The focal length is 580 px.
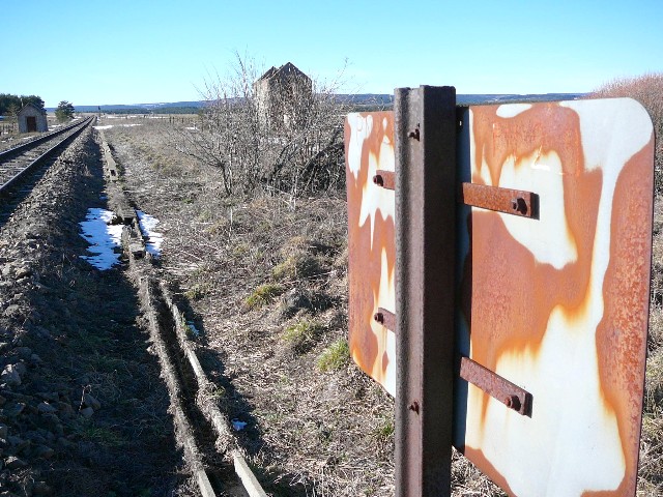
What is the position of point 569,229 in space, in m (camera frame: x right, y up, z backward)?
(0.42, 0.03, -1.03)

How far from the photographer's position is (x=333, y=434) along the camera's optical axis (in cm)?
453

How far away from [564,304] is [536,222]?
166mm

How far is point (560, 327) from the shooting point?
1.07 m

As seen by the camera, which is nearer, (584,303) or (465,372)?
(584,303)

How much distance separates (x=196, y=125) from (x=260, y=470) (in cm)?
1350

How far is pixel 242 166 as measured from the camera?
14.4m

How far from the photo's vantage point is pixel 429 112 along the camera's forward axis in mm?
1289

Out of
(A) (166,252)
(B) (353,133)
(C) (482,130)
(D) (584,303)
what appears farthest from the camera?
(A) (166,252)

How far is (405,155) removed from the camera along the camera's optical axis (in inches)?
53.4

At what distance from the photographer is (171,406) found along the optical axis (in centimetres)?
510

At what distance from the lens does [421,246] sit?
51.3 inches

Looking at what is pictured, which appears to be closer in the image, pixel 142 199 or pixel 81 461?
pixel 81 461

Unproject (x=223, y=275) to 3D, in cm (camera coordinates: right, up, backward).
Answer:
(-160, -41, -860)

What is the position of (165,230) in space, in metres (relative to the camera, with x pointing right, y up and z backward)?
(-3.50, 0.38, -12.27)

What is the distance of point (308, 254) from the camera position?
8.55m

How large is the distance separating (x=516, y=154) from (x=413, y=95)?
303 millimetres

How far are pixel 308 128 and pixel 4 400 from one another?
10049mm

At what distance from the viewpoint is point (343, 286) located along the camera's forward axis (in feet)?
23.9

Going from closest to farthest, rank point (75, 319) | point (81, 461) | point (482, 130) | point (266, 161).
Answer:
point (482, 130)
point (81, 461)
point (75, 319)
point (266, 161)

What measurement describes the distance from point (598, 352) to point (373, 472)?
3.26 meters

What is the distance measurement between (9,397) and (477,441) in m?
4.27

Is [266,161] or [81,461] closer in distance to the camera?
[81,461]
